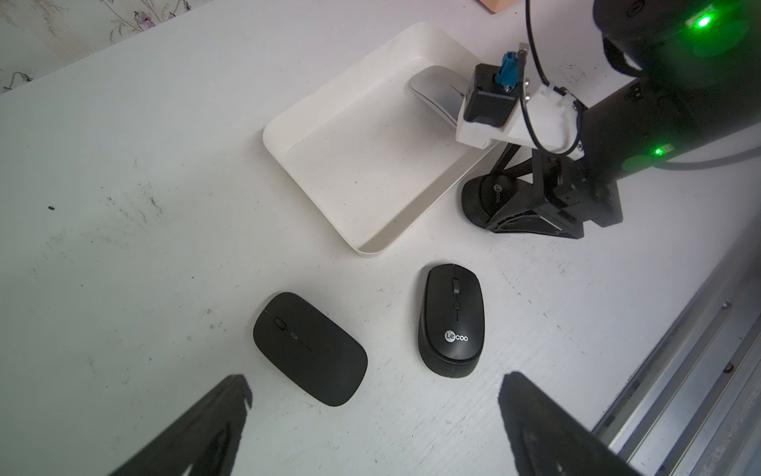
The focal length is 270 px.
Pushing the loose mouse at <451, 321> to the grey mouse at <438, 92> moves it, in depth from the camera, farther
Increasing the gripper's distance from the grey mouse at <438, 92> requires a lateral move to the left.
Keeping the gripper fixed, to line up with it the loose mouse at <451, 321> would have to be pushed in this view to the left.
